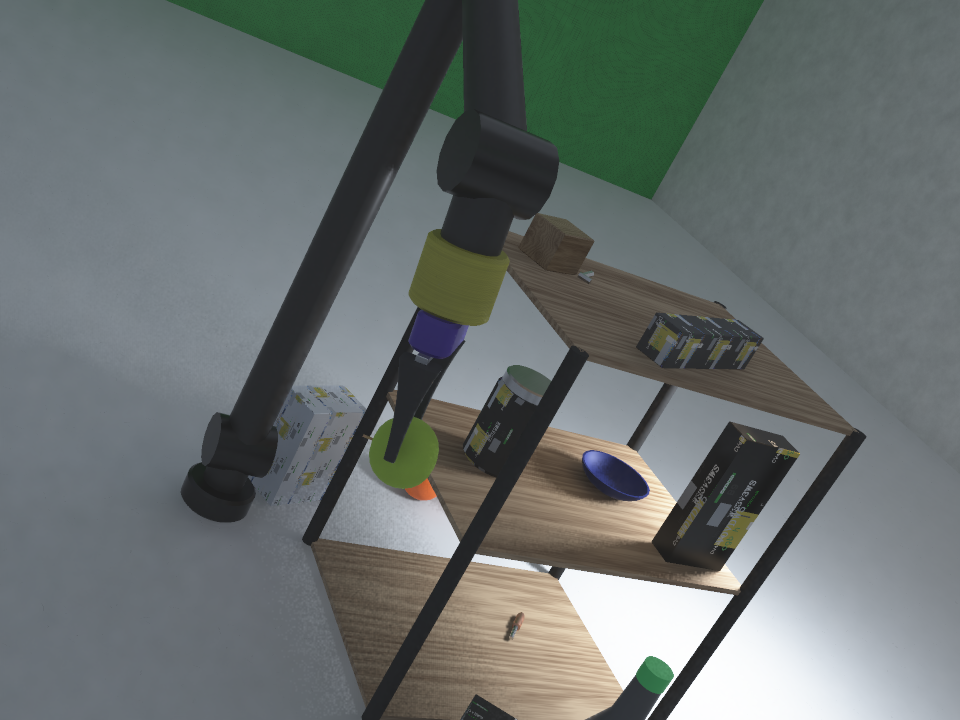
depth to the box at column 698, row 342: 1.12 meters.
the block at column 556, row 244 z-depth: 1.21 meters.
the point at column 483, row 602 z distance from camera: 1.50 meters.
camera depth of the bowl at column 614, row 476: 1.43 meters.
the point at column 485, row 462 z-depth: 1.27 meters.
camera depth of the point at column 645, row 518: 1.38 meters.
